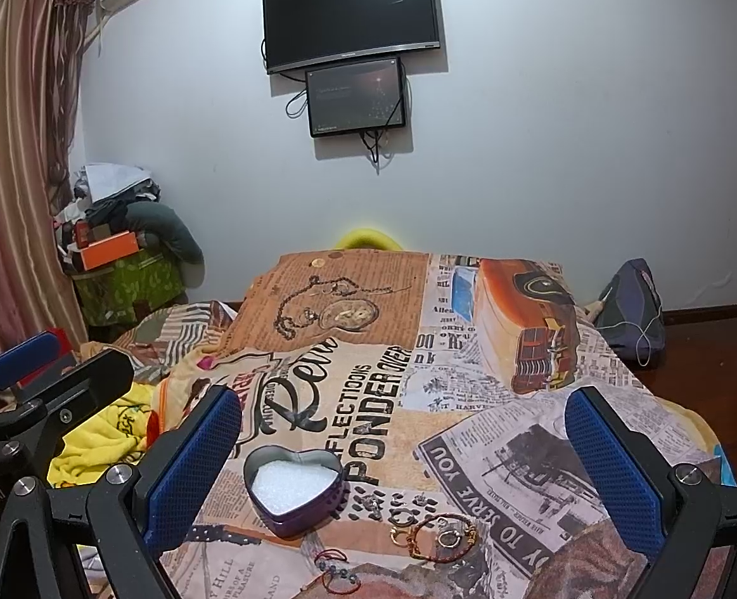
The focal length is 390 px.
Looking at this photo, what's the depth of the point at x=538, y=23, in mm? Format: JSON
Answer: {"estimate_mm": 1200}
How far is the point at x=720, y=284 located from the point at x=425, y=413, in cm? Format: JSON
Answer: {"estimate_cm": 199}
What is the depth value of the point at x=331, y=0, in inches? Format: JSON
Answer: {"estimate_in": 50}
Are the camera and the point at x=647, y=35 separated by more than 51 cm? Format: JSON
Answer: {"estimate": true}
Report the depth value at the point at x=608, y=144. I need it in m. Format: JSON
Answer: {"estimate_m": 1.33}
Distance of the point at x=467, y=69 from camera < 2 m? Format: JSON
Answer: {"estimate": true}
